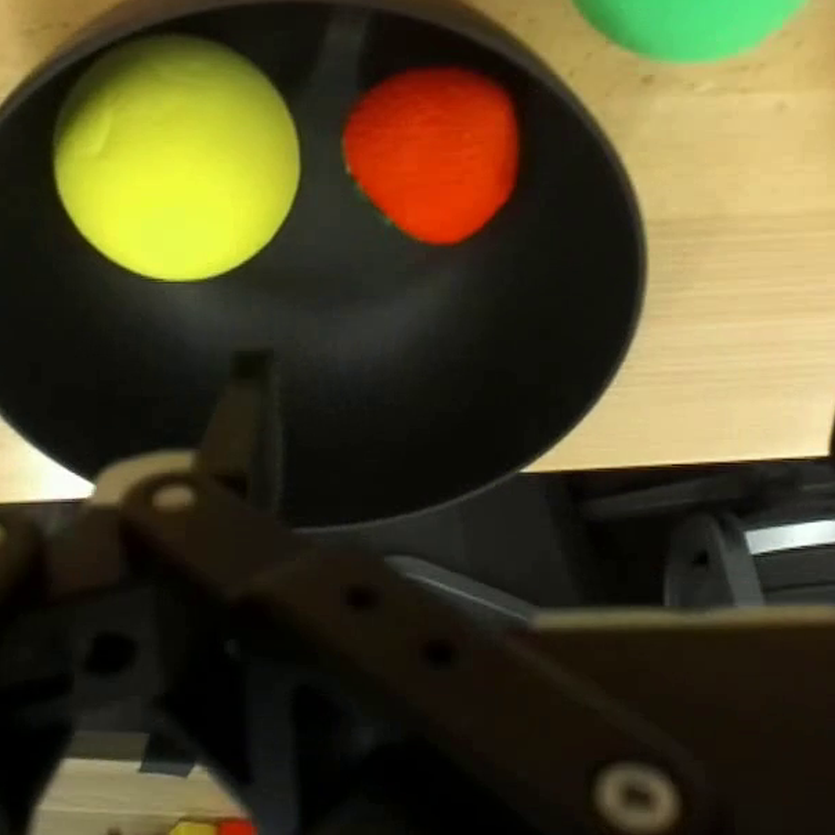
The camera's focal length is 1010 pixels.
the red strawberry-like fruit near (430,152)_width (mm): 45
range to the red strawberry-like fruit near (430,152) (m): 0.252
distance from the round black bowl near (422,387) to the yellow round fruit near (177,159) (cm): 11.8
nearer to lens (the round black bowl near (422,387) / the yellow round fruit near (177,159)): yellow round fruit
